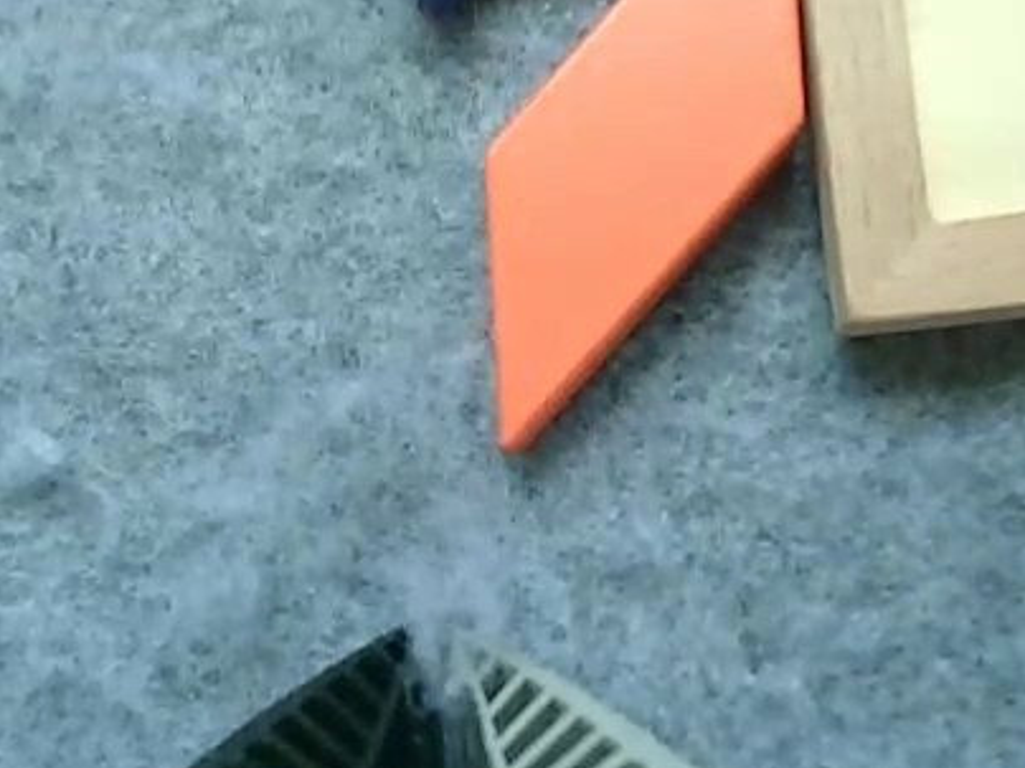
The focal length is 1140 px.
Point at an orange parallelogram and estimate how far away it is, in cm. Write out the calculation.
Location: (668, 115)
Edges: (551, 79), (721, 227)
Size in pixels = √((721 − 551)² + (227 − 79)²) = 225 px
Physical size ≈ 2.5 cm
Depth = focal length × physical size ÷ size in pixels = 1140 × 2.5 ÷ 225 = 12.7 cm
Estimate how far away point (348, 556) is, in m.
0.138
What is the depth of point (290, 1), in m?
0.144
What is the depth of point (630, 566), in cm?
13.3
